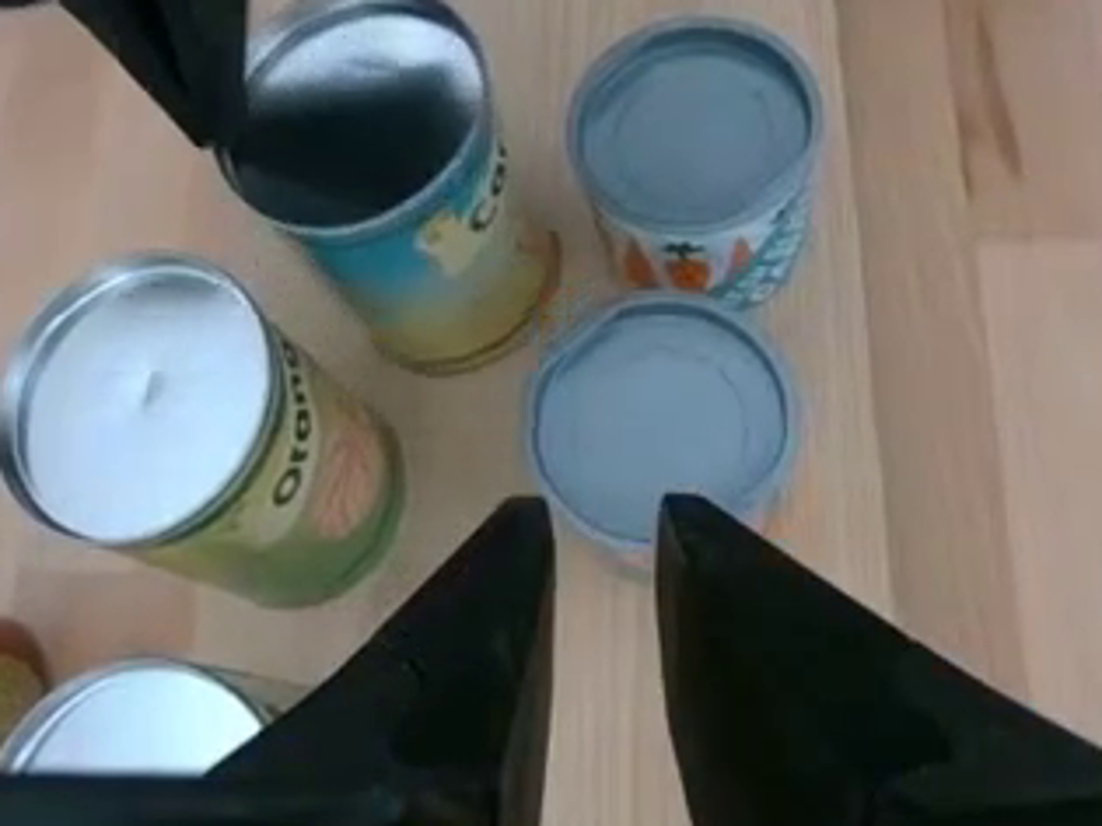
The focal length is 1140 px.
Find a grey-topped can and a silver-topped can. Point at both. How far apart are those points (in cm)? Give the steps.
Grey-topped can: at (659, 411), depth ≈ 27.2 cm
Silver-topped can: at (697, 113), depth ≈ 29.7 cm
Gap across the image ≈ 7.8 cm
Depth gap = 29.7 - 27.2 = 2.5 cm
Straight-line distance = √(gap across the image² + depth gap²) = √(7.8² + 2.5²) = 8.2 cm
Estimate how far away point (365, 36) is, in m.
0.269
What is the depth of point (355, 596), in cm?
32.4
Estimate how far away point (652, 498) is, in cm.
26.4
